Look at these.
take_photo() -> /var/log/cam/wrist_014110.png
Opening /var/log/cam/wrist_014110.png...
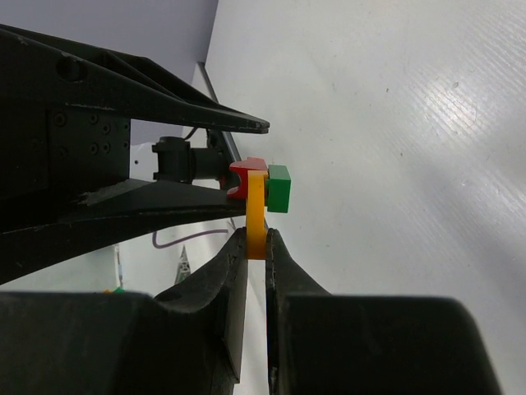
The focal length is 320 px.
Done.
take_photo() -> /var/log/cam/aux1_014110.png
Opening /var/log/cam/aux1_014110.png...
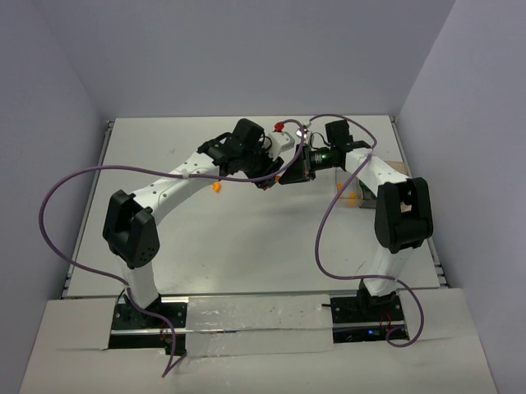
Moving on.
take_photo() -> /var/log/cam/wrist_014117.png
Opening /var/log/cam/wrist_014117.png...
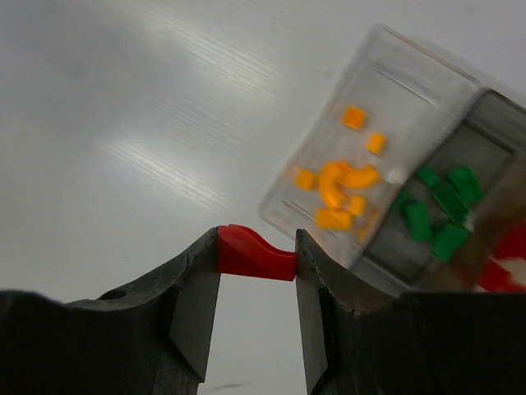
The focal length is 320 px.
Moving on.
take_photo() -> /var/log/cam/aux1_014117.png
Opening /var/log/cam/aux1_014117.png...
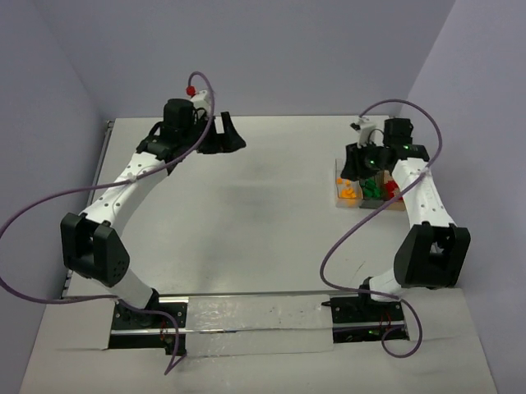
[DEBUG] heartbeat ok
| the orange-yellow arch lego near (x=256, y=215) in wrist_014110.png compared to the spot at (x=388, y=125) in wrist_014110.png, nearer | the orange-yellow arch lego near (x=256, y=215) in wrist_014110.png |
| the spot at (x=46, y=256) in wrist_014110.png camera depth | 0.12 m |
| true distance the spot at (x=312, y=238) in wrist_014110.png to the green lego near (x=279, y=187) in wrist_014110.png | 0.26 m |
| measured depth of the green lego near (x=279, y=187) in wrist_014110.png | 0.15 m |
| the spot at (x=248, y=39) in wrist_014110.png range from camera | 0.53 m |
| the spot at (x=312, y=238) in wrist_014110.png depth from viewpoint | 0.40 m |
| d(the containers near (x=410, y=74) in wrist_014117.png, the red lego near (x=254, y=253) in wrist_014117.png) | 0.22 m |
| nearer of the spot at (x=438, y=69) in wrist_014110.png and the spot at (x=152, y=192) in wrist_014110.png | the spot at (x=152, y=192) in wrist_014110.png |
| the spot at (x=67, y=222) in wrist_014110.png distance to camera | 0.12 m |
